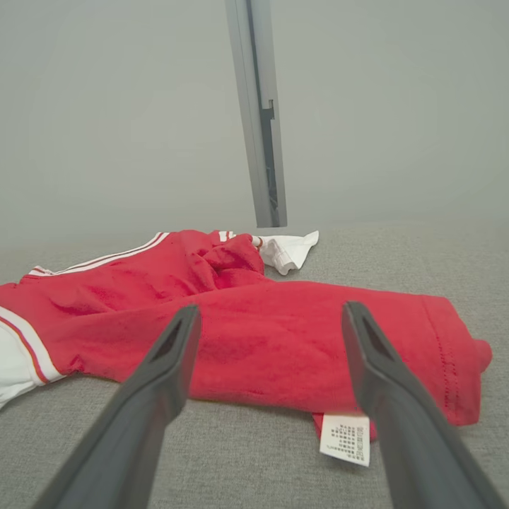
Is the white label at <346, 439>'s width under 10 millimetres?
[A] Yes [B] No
[B] No
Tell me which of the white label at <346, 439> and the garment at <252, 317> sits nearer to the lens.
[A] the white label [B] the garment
[A] the white label
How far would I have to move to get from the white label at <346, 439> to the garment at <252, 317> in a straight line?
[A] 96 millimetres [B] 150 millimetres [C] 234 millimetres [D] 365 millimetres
[A] 96 millimetres
